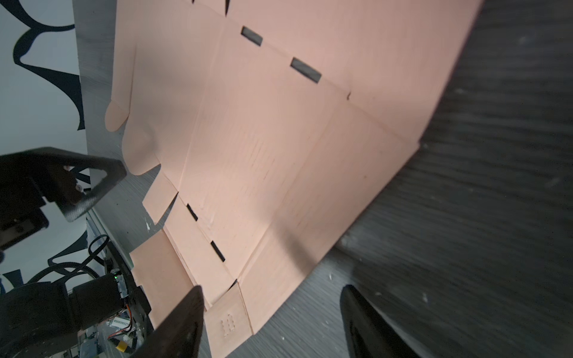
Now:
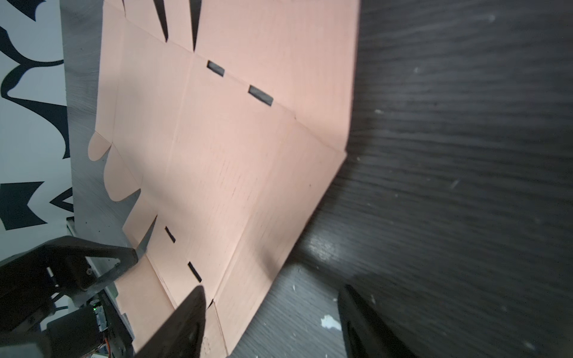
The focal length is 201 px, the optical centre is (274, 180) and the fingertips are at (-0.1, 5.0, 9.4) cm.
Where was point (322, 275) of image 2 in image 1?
[365, 268]
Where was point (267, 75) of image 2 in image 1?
[317, 47]
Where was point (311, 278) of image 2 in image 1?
[351, 270]
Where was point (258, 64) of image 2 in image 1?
[307, 34]
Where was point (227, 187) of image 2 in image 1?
[262, 169]
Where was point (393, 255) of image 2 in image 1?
[456, 255]
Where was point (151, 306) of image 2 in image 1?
[169, 281]
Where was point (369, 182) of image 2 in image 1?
[436, 173]
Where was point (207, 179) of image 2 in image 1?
[238, 159]
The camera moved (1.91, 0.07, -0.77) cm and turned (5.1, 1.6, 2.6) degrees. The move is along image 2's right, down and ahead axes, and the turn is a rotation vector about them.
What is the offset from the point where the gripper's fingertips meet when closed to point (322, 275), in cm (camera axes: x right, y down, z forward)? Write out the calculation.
In image 1: (365, 268)
Lens distortion: small
Without the rotation = (365, 268) rotated by (-5.1, -1.6, -2.6) degrees = (366, 285)
Disparity in x = 366 - 322 = 44 px
Pixels from centre = 366 - 274 = 92 px
Depth = (focal length * move right - pixels from centre * move ahead) / disparity = (201 * 1.91 - 92 * (-0.77)) / 44 = (383.91 - (-70.84)) / 44 = 454.75 / 44 = 10.3 cm
Right of the camera ≈ 2.5 cm
Down from the camera ≈ 4.6 cm
From the fingertips = (right, down, depth) - fingertips = (2.5, 4.6, 10.3) - (-0.1, 5.0, 9.4) = (2.6, -0.4, 0.9) cm
Would the fingertips close on that exact spot? maybe
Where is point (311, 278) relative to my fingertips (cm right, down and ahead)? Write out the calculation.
In image 1: (351, 270)
Lens distortion: small
Without the rotation = (351, 270) rotated by (-5.1, -1.6, -2.6) degrees = (352, 288)
Disparity in x = 352 - 311 = 41 px
Pixels from centre = 352 - 274 = 78 px
Depth = (focal length * move right - pixels from centre * move ahead) / disparity = (201 * 1.91 - 78 * (-0.77)) / 41 = (383.91 - (-60.06)) / 41 = 443.97 / 41 = 10.8 cm
Right of the camera ≈ 2.0 cm
Down from the camera ≈ 4.9 cm
From the fingertips = (right, down, depth) - fingertips = (2.0, 4.9, 10.8) - (-0.1, 5.0, 9.4) = (2.1, -0.1, 1.4) cm
Would the fingertips close on that exact spot? maybe
